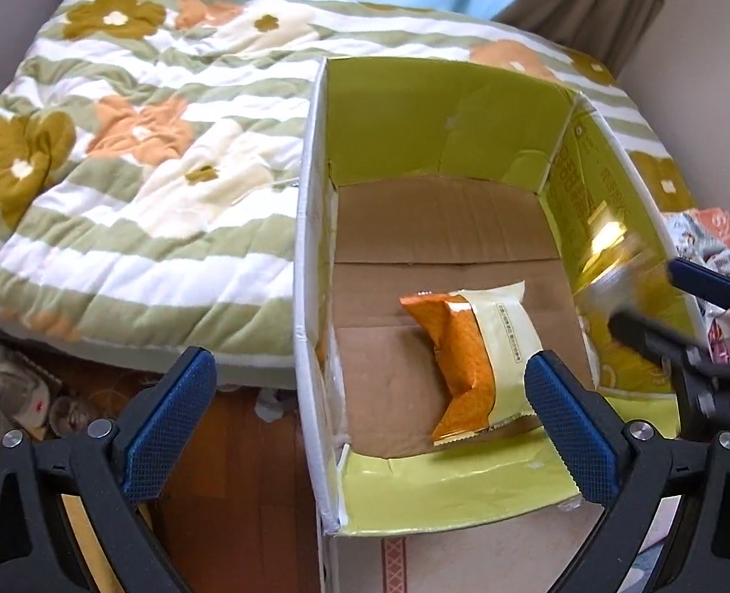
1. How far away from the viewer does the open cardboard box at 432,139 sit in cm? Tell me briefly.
Estimated at 32.5 cm.
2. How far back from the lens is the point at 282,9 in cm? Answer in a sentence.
It's 78.1 cm away.
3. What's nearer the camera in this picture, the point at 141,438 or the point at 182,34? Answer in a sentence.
The point at 141,438 is closest.
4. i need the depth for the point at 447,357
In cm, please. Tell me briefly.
Around 24.2 cm.
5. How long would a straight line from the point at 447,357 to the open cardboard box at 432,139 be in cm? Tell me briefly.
Estimated: 20.8 cm.
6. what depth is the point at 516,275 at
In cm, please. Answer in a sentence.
I'd estimate 33.4 cm.
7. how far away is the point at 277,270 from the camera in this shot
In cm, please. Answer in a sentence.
The point at 277,270 sits about 48.2 cm away.
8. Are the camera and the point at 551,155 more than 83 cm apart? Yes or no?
No.
